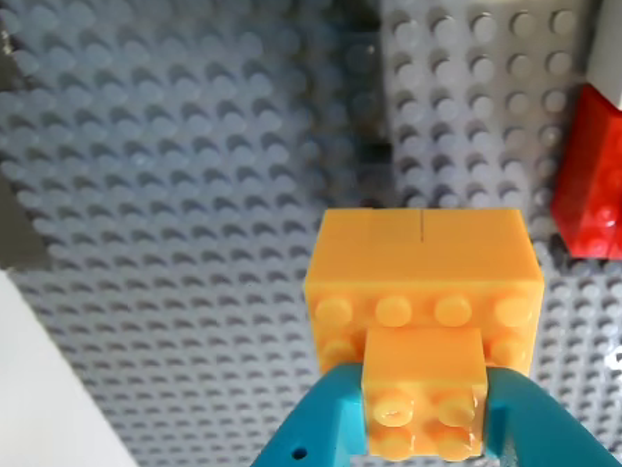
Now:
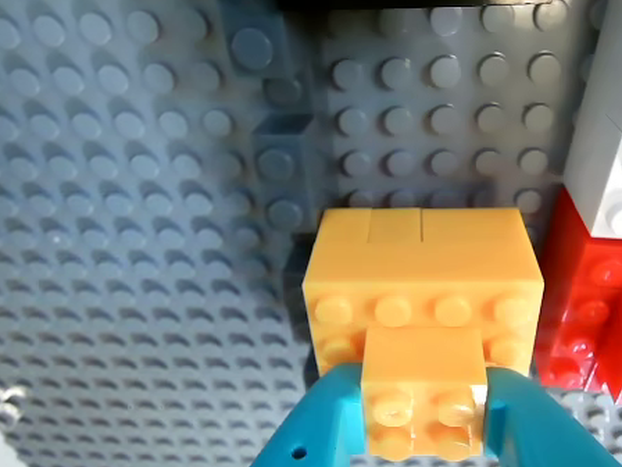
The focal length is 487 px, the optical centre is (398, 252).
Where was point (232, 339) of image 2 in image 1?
[292, 252]
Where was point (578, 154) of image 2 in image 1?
[600, 49]
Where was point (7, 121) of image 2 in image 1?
[101, 49]
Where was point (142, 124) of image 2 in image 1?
[222, 46]
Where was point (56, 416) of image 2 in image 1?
[124, 341]
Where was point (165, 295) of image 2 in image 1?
[235, 211]
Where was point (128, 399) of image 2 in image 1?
[194, 318]
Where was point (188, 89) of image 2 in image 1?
[264, 11]
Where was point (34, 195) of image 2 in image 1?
[121, 119]
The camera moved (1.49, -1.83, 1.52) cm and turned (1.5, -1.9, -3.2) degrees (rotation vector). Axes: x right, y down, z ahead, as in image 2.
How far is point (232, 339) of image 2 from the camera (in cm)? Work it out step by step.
Match in image 1: (292, 252)
Lens distortion: small
Corrected for the turn = (292, 252) rotated by (-1.5, 1.9, 3.2) degrees = (309, 259)
Disparity in y = 259 - 339 = -80 px
Pixels from centre = 259 - 252 = 7 px
Depth = (focal length * move down - pixels from centre * move ahead) / disparity = (487 * (-1.83) - 7 * 1.52) / (-80) = (-891.21 - 10.64) / (-80) = -901.85 / (-80) = 11.3 cm
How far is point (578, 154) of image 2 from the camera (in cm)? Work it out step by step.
Match in image 1: (600, 49)
Lens distortion: small
Corrected for the turn = (600, 49) rotated by (-1.5, 1.9, 3.2) degrees = (628, 73)
Disparity in y = 73 - 154 = -81 px
Pixels from centre = 73 - 252 = -179 px
Depth = (focal length * move down - pixels from centre * move ahead) / disparity = (487 * (-1.83) - (-179) * 1.52) / (-81) = (-891.21 - (-272.08)) / (-81) = -619.13 / (-81) = 7.6 cm
